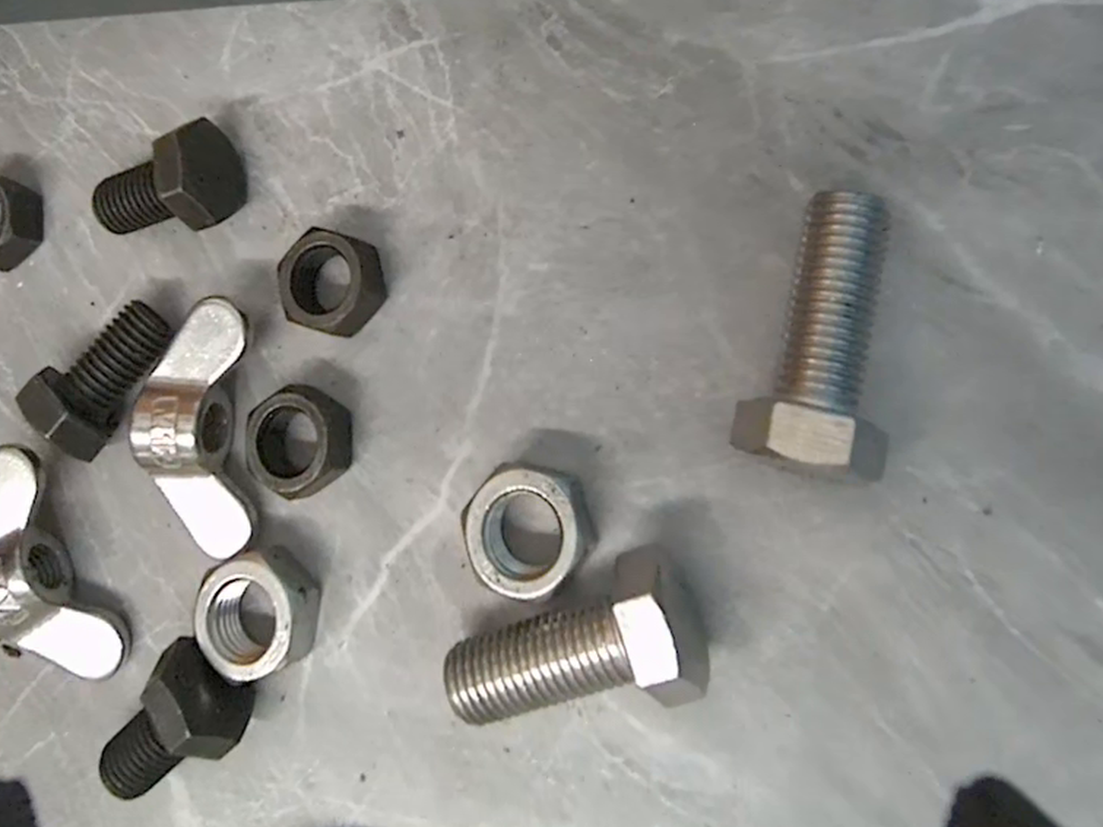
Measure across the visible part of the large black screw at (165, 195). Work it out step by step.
True span ≈ 3.5 cm
Edge pixels: (113, 231), (235, 149)
Span in pixels = sqrt((235 - 113)^2 + (231 - 149)^2) = 147 px
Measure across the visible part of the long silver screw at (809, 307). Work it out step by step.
True span ≈ 4.9 cm
Edge pixels: (808, 472), (810, 200)
Span in pixels = sqrt((810 - 808)^2 + (472 - 200)^2) = 272 px
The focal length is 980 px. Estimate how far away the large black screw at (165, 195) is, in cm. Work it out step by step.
Depth = focal length * true span / span in pixels = 980 * 3.5 / 147 = 23.3 cm
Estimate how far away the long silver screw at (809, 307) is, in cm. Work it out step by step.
Depth = focal length * true span / span in pixels = 980 * 4.9 / 272 = 17.7 cm
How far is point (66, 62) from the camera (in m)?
0.259
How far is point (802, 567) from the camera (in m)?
0.190
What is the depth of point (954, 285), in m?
0.188
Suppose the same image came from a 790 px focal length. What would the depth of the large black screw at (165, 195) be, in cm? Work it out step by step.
Depth = focal length * true span / span in pixels = 790 * 3.5 / 147 = 18.8 cm
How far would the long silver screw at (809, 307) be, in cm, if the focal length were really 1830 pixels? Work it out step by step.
Depth = focal length * true span / span in pixels = 1830 * 4.9 / 272 = 33.0 cm
